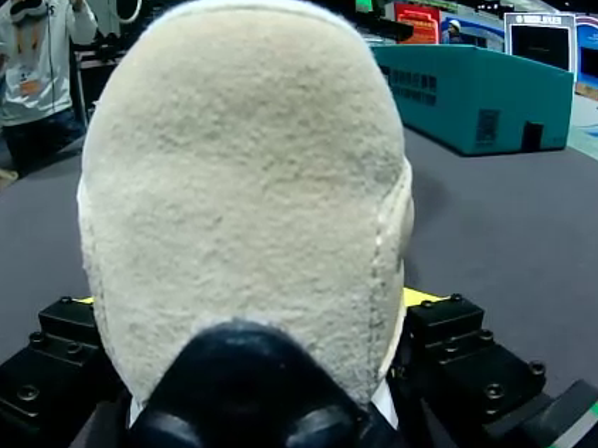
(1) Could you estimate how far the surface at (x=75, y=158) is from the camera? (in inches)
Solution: It's 13.8 in away.
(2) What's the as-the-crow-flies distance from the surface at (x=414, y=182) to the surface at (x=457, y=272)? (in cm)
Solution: Straight line: 13.5 cm.
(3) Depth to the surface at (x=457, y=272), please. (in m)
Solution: It's 0.163 m away.
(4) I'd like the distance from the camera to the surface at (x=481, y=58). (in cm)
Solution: Looks like 27.7 cm.
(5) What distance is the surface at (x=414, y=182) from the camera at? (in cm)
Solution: About 27.7 cm.
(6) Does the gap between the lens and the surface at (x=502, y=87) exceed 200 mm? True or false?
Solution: True.
